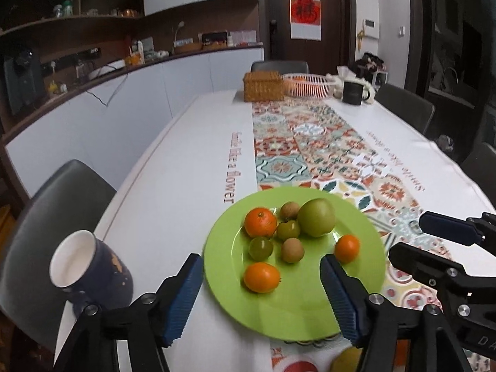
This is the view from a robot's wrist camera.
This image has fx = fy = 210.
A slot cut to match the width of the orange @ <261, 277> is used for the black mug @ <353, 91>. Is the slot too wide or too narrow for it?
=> too narrow
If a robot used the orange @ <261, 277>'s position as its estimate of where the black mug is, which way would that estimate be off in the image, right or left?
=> left
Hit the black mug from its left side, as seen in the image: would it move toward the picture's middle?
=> no
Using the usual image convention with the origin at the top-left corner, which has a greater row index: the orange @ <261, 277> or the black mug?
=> the orange
